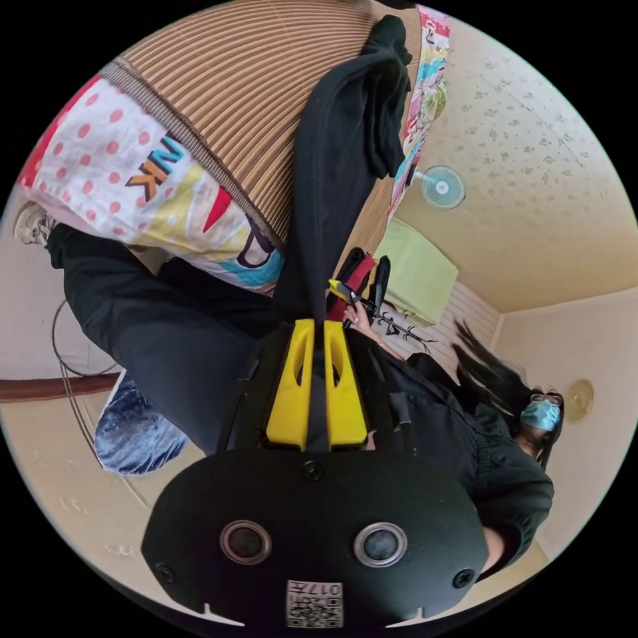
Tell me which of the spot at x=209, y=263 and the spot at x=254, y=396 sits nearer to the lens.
The spot at x=254, y=396.
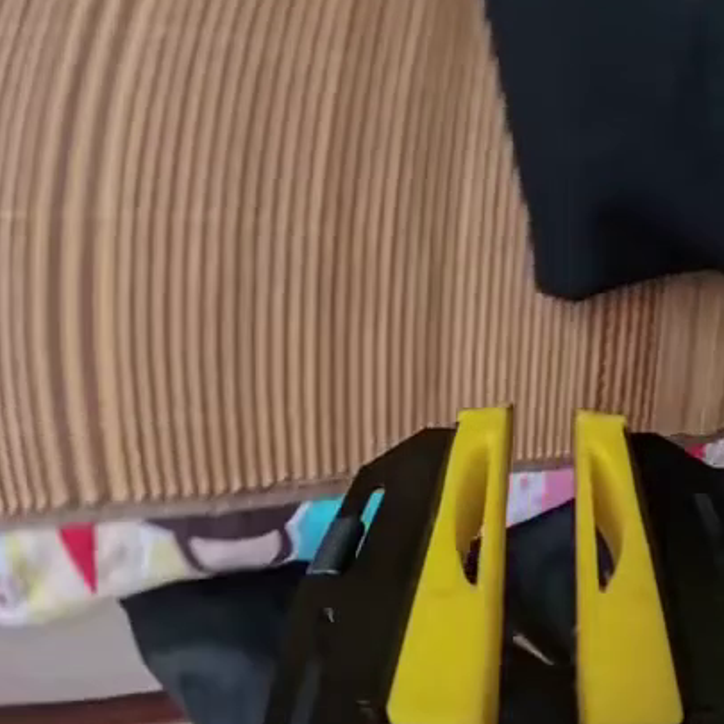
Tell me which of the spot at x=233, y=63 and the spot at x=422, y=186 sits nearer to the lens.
The spot at x=233, y=63.
